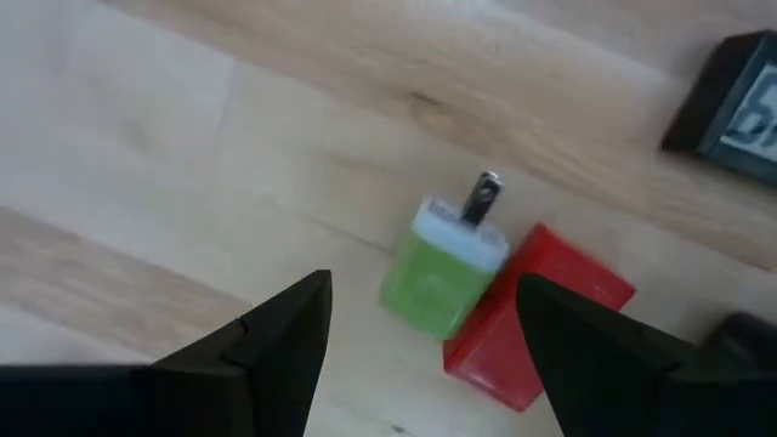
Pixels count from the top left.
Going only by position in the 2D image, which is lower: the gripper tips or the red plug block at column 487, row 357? the red plug block at column 487, row 357
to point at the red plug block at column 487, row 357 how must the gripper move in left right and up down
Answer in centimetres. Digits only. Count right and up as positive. (2.3, -3.4)
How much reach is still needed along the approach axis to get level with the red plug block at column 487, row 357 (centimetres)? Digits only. 1.2
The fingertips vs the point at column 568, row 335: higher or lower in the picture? higher
